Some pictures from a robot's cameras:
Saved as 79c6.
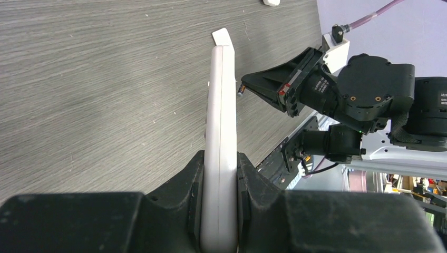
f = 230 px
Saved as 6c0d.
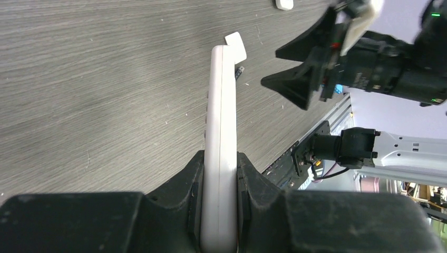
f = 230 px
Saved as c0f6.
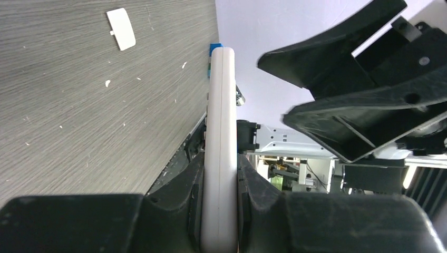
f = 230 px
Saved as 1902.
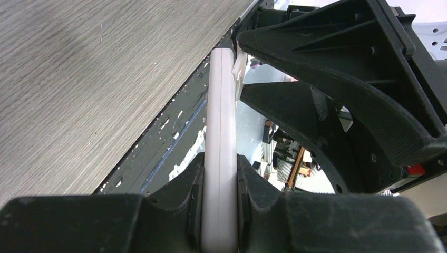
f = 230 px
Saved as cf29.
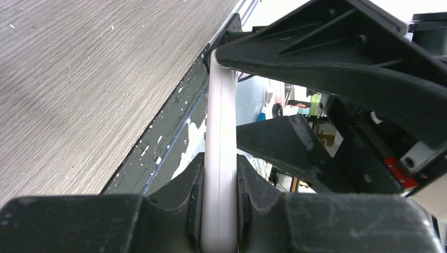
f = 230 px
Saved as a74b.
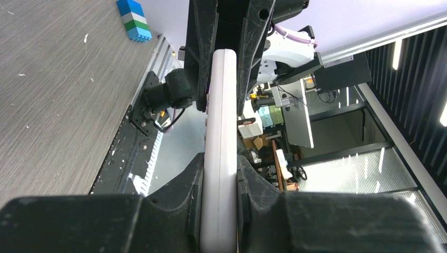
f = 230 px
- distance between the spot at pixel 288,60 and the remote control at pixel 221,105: 38cm.
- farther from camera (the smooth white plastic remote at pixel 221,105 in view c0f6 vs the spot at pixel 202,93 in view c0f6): The spot at pixel 202,93 in view c0f6.
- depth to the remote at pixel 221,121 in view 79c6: 12cm.
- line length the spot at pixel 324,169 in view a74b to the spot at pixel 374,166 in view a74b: 75cm.
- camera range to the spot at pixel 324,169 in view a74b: 398cm.
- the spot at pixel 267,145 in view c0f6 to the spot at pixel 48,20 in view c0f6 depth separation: 32cm.
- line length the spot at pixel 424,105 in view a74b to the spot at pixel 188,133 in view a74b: 382cm.
